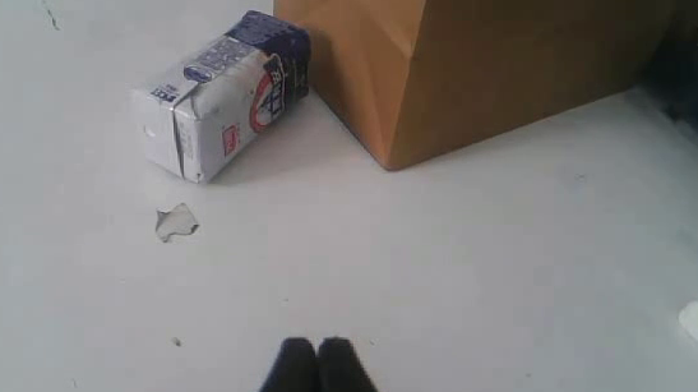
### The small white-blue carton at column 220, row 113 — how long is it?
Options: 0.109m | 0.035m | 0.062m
0.109m

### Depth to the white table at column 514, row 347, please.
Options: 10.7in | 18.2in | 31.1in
10.7in

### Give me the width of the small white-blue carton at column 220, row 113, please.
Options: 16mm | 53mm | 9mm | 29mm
53mm

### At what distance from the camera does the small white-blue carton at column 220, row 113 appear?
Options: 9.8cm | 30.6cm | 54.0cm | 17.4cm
30.6cm

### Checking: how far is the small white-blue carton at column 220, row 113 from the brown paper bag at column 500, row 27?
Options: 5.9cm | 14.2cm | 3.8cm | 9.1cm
14.2cm

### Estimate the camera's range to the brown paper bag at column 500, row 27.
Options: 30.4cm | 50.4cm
30.4cm

